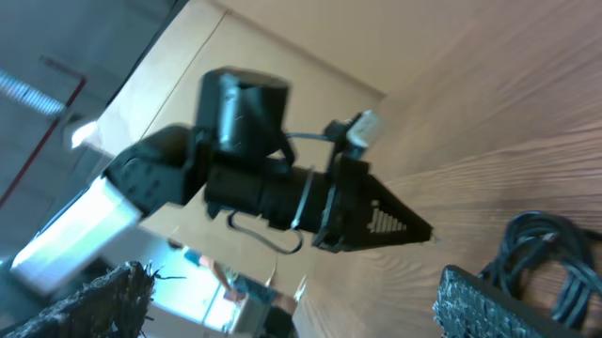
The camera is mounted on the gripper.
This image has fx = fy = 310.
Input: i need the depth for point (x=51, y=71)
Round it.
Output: 277 centimeters
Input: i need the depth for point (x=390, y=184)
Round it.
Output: 67 centimeters
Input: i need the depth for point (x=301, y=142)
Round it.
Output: 103 centimeters
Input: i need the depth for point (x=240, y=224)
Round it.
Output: 95 centimeters
